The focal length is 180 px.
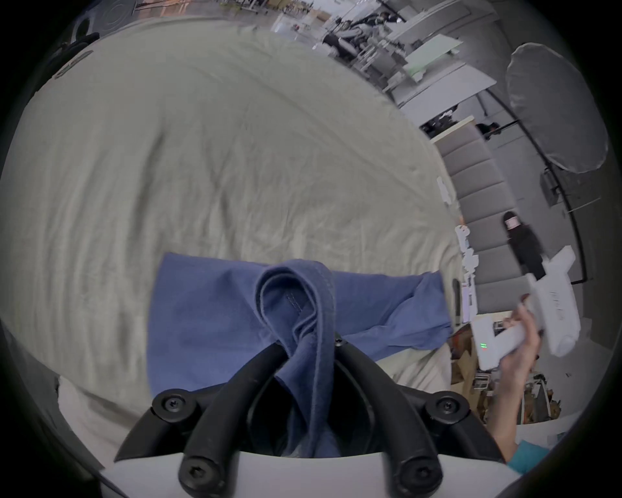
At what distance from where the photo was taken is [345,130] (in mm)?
332

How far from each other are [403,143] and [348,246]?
54.2cm

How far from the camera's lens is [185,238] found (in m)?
0.141

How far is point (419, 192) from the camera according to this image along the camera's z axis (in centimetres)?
46.8

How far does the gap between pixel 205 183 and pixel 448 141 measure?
1369 millimetres

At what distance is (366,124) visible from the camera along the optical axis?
1.322 feet

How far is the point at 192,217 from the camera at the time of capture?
14.7 centimetres

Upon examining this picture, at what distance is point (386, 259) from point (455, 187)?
3.151ft

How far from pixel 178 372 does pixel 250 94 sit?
1.217 ft

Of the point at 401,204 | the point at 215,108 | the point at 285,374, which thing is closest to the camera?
the point at 285,374

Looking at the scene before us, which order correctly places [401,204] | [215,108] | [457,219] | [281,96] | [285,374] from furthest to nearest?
[457,219] > [401,204] > [281,96] > [215,108] > [285,374]

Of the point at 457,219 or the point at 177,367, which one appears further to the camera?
the point at 457,219

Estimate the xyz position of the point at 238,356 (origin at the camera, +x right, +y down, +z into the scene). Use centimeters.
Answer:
(-6.3, 9.2, 13.4)

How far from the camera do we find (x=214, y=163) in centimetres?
16.9

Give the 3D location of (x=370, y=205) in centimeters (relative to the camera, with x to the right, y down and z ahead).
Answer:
(10.0, -7.5, 30.0)

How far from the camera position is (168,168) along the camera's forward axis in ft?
0.455

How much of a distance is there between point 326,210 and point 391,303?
0.162 m

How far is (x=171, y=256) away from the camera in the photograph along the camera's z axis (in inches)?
5.15

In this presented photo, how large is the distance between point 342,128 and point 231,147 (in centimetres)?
25.1

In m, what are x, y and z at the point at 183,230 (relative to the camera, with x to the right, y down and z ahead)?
(-0.115, -0.018, 0.141)

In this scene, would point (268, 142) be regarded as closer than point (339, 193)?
Yes

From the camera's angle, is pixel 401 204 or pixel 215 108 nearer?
pixel 215 108

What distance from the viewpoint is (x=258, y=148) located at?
0.672ft
